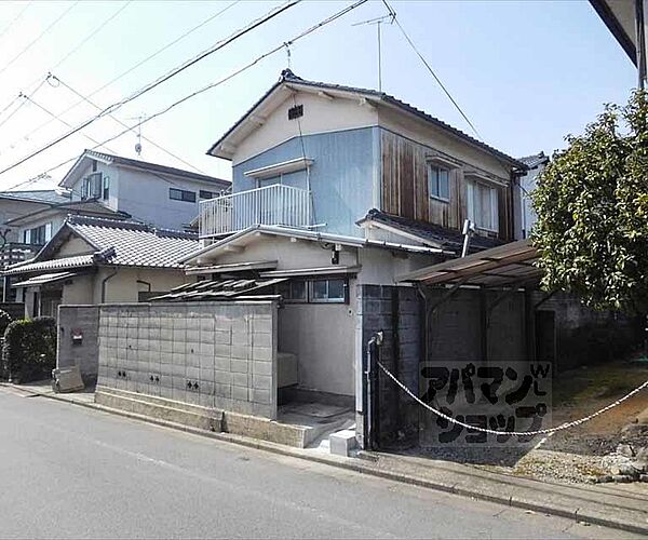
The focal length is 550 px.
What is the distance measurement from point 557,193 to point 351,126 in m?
7.84

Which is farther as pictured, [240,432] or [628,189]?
[240,432]

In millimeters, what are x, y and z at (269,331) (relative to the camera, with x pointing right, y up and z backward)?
(-867, -970, -8711)

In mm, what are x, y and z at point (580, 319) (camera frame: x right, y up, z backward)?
(7145, -1369, -15266)

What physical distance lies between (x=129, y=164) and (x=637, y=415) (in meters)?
25.6

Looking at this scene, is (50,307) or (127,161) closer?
(50,307)

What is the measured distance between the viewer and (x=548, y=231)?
22.7ft

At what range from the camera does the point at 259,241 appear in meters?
12.2

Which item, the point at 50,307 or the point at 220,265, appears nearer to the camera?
the point at 220,265

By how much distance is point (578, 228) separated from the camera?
6402 mm

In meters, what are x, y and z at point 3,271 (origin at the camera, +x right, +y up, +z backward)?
(-12.99, -0.07, -22.23)

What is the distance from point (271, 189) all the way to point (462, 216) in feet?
18.9

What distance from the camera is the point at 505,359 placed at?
496 inches

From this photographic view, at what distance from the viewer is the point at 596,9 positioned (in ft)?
31.1

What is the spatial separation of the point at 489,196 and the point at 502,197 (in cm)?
93

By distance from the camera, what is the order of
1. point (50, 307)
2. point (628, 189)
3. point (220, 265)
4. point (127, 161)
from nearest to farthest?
point (628, 189) → point (220, 265) → point (50, 307) → point (127, 161)

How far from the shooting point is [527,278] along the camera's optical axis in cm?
1138

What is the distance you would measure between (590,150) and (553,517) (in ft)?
14.0

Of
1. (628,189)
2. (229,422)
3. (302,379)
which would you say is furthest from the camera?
(302,379)

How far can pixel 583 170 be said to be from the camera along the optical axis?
6.68 metres

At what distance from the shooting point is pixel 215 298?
10.9m

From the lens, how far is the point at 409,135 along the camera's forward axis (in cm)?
1446

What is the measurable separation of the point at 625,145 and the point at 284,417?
6367 millimetres
